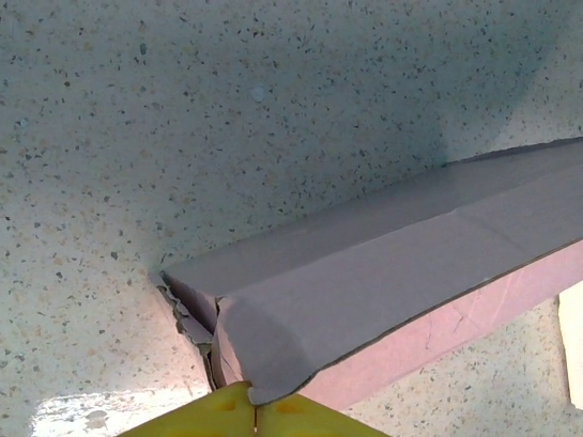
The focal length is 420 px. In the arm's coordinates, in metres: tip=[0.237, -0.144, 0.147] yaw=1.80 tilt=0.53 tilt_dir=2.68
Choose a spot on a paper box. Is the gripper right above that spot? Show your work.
Paper box: pixel (327, 305)
Going straight down, the gripper lands at: (166, 302)
Error right in the picture: about 0.015 m
Error up in the picture: about 0.023 m
Picture right, in the arm's axes = (cos(yaw), sin(yaw)) = (cos(1.80), sin(1.80)) = (-0.227, 0.974)
Picture up, in the arm's axes = (-sin(yaw), cos(yaw)) = (-0.974, -0.227)
Move = error right * picture right + error up * picture up = 0.015 * (-0.227, 0.974) + 0.023 * (-0.974, -0.227) = (-0.026, 0.009) m
New position = tip + move = (0.237, -0.144) + (-0.026, 0.009) = (0.211, -0.135) m
Length of the move = sqrt((-0.026)^2 + 0.009^2) = 0.028 m
Lined up (within 0.02 m)? 0.028 >= 0.02, so no
